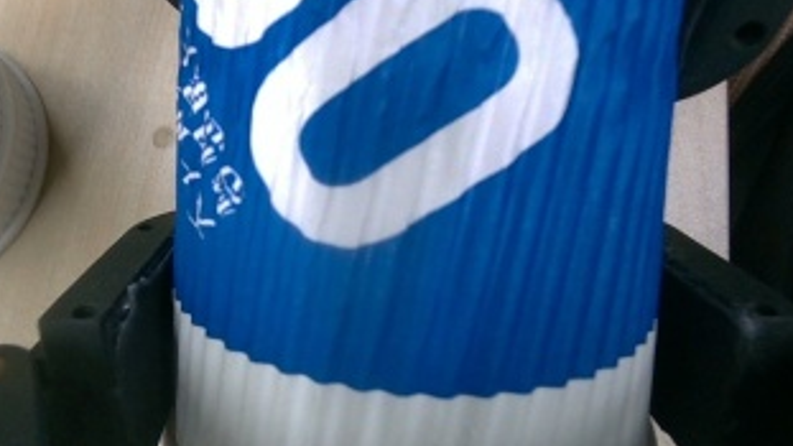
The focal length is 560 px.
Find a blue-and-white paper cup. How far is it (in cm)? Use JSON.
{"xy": [427, 98], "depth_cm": 4.5}
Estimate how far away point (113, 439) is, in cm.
6.5
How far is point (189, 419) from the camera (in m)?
0.062
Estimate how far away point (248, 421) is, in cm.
5.4
